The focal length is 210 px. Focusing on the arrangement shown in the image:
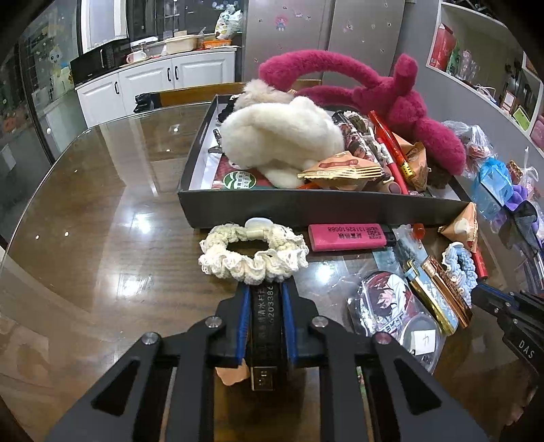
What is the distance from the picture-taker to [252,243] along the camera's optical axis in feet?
0.513

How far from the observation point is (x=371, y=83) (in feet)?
0.580

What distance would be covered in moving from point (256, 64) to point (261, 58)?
4.2 centimetres

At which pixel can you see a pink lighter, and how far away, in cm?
(347, 236), 15.4 cm

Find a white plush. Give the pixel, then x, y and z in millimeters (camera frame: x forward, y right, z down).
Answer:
[286, 136], at (139, 14, -65)

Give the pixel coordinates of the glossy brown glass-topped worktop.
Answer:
[102, 238]

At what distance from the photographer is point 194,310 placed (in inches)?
4.85

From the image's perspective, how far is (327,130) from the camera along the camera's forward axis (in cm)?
14.1

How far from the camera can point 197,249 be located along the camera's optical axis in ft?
0.497

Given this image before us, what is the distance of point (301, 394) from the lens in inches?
3.73

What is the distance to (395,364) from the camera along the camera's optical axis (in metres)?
0.052

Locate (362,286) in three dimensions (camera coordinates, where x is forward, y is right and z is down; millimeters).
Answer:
(130, 67, 40)

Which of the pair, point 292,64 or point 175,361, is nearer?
point 175,361

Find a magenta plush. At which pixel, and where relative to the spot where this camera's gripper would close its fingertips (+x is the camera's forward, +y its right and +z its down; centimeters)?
(391, 102), offset (4.8, 14.6, -18.0)

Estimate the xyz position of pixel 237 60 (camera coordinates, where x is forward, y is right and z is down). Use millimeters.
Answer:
(1102, -200, -1169)

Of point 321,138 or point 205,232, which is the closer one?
point 321,138

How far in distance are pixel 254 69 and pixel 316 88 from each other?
962 mm

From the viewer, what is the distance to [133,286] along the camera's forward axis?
0.417 ft

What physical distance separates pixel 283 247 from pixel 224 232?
4.1 centimetres

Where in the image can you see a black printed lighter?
(265,316)

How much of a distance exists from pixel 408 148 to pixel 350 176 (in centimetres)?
12.2

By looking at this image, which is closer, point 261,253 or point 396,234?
point 261,253

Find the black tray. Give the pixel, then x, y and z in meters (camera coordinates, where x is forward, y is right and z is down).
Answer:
(306, 207), at (0.145, 0.028, -0.014)
